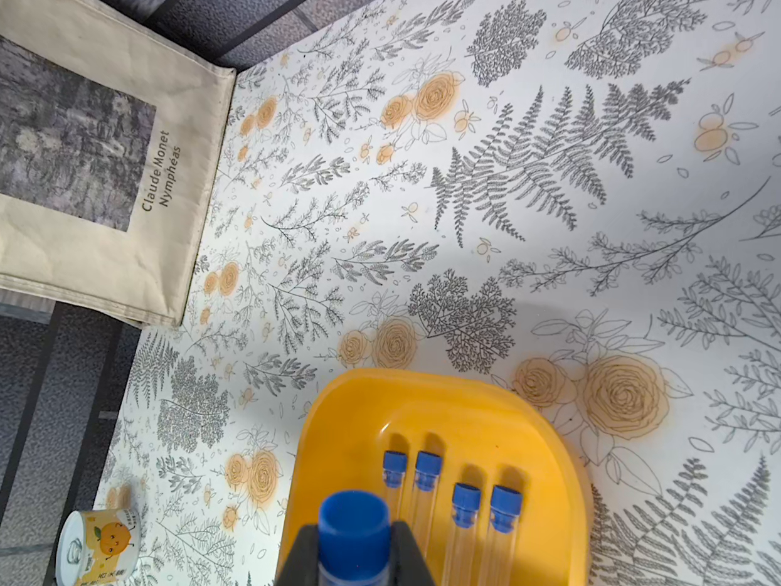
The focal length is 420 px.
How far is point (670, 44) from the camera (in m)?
0.24
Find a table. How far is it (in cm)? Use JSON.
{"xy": [586, 221], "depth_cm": 24.7}
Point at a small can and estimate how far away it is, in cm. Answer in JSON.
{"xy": [99, 550], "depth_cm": 46.0}
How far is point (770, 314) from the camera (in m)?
0.19
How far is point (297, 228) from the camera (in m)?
0.43
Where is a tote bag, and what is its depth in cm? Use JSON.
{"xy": [51, 142], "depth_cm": 48.7}
